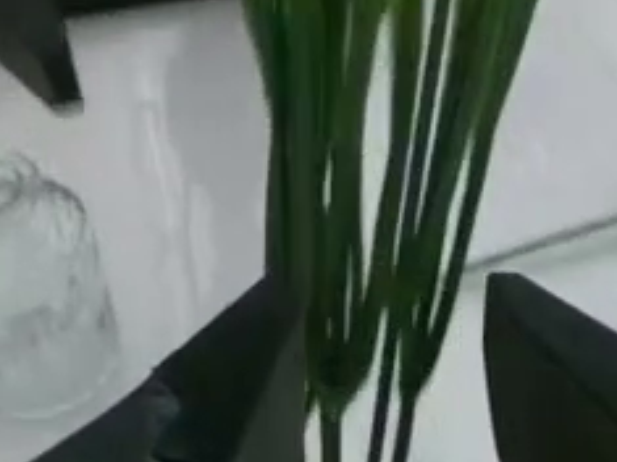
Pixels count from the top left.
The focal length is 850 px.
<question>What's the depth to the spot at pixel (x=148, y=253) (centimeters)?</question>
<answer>39.3</answer>
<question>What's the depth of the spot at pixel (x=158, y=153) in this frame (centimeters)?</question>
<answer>44.4</answer>
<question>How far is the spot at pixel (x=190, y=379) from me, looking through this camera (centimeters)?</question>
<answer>7.3</answer>
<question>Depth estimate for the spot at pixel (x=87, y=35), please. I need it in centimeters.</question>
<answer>53.3</answer>
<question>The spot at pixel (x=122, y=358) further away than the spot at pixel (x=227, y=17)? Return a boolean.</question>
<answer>false</answer>
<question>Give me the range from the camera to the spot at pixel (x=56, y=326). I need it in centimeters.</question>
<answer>30.7</answer>
